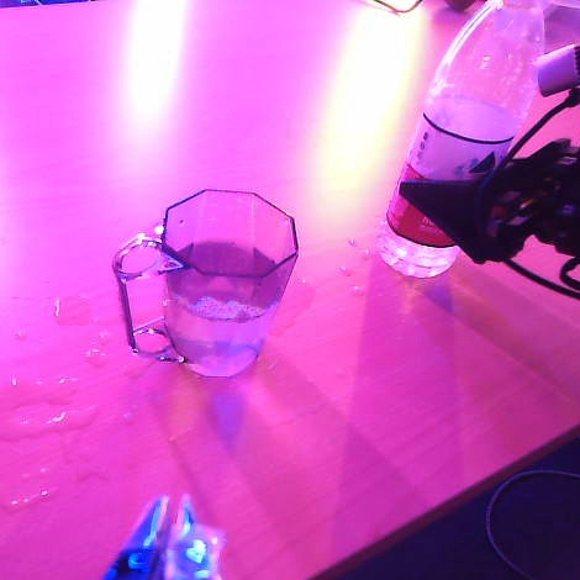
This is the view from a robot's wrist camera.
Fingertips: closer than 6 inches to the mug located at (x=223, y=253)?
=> no
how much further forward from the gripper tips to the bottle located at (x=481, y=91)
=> Something like 31.8 centimetres.
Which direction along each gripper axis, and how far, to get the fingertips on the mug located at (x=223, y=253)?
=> Shift 0.4 centimetres to the right, 7.5 centimetres down and 27.5 centimetres forward.
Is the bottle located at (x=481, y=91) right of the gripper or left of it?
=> For the bottle located at (x=481, y=91), it's right.
